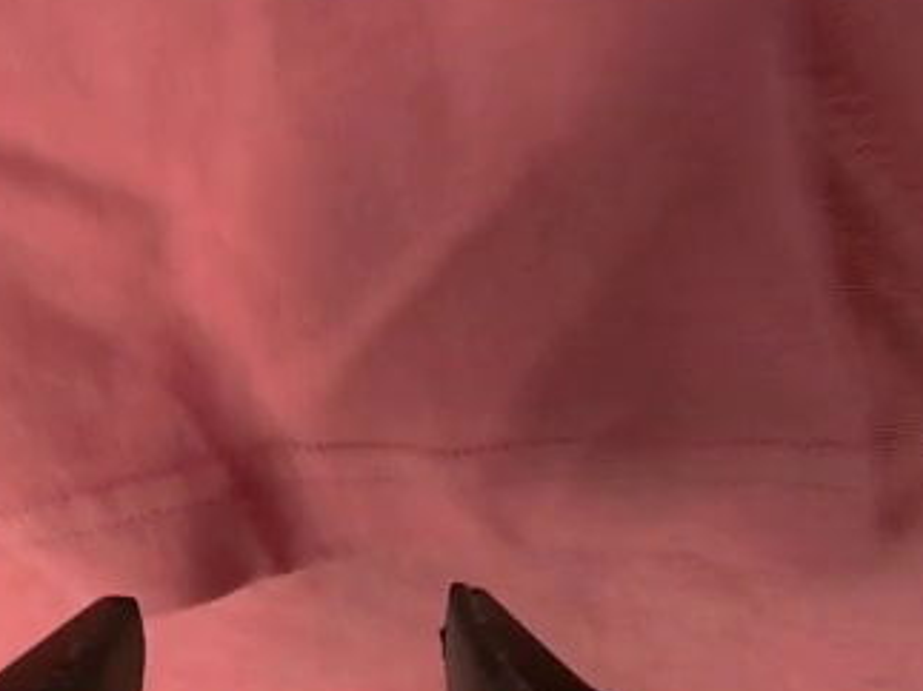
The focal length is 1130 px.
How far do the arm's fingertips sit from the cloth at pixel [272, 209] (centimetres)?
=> 5.5 cm
